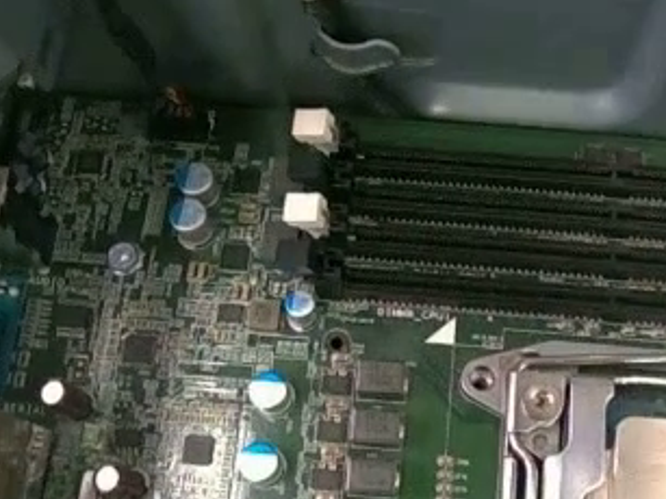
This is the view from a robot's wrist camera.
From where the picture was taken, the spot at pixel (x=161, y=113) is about 21 cm away.
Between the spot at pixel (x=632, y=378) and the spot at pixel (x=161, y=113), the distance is 12 cm.
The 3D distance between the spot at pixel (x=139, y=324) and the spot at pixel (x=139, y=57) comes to 6 cm.
